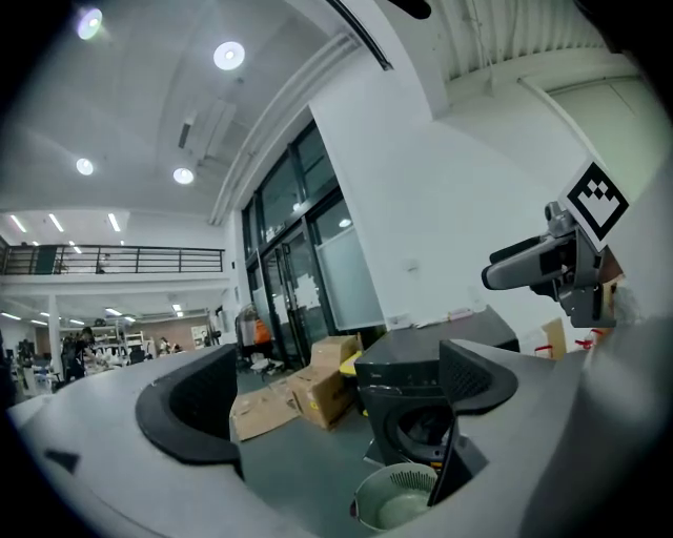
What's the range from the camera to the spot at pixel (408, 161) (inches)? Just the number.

47.5

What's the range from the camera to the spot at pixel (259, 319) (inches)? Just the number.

110.7

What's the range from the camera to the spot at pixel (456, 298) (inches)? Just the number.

40.8

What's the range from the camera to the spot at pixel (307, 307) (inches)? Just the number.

96.7

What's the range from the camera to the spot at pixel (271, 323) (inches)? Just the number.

117.6

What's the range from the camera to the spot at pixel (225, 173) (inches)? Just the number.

134.7

